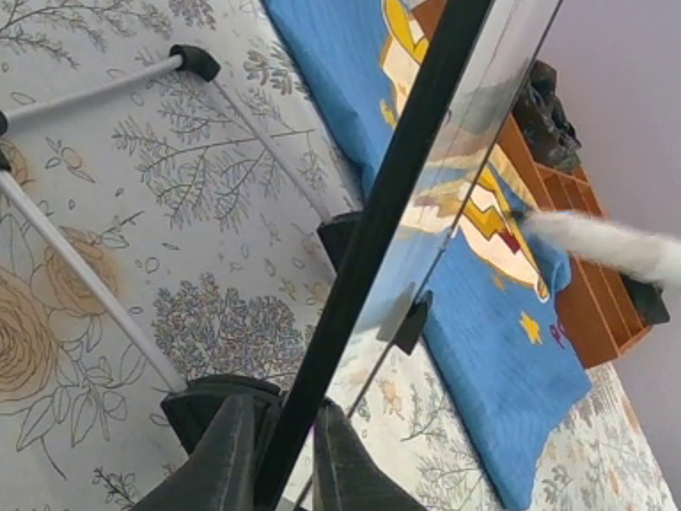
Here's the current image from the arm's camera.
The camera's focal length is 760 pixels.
1. What is the depth value of the surface at (522, 139)? Use a full sentence.
The range from the camera to the surface at (522, 139) is 65.2 centimetres.
2. distance from camera to the surface at (165, 236)? Use a full sentence.
Along the camera's viewing axis, the surface at (165, 236) is 27.5 centimetres out.
3. Depth of the surface at (194, 110) from the viewer? Use a full sentence.
In this image, the depth of the surface at (194, 110) is roughly 33.1 centimetres.
4. From where this photo was taken, how far away is the surface at (376, 25)? Use a full sentence.
The camera is separated from the surface at (376, 25) by 57.0 centimetres.
5. How far is the surface at (612, 458) from where the picture was taken? Use a full sentence.
The surface at (612, 458) has a depth from the camera of 67.2 centimetres.
6. What's the depth of the surface at (46, 252) in this frame? Use a full sentence.
In camera coordinates, the surface at (46, 252) has a depth of 22.4 centimetres.
7. camera to the surface at (112, 401) distance pls
Use a full sentence.
The surface at (112, 401) appears at a camera distance of 22.0 centimetres.
